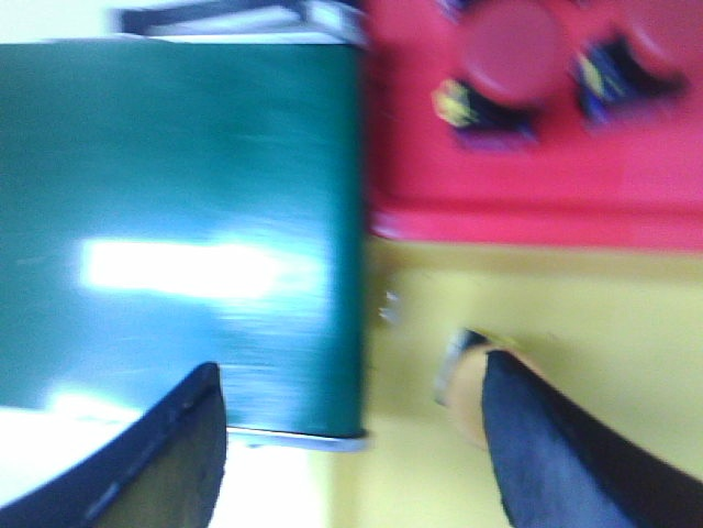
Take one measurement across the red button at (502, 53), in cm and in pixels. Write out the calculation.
Physical span ≈ 3.7 cm
Edges: (460, 53), (567, 53)
Span in pixels = 567 - 460 = 107 px
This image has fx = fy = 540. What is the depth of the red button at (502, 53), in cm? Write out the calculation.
Depth = focal length · physical span / span in pixels = 540 · 3.7 / 107 = 18.7 cm
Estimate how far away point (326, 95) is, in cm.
21.1
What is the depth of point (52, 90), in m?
0.222
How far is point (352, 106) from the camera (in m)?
0.211
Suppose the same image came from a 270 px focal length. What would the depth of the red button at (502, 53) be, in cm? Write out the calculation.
Depth = focal length · physical span / span in pixels = 270 · 3.7 / 107 = 9.3 cm
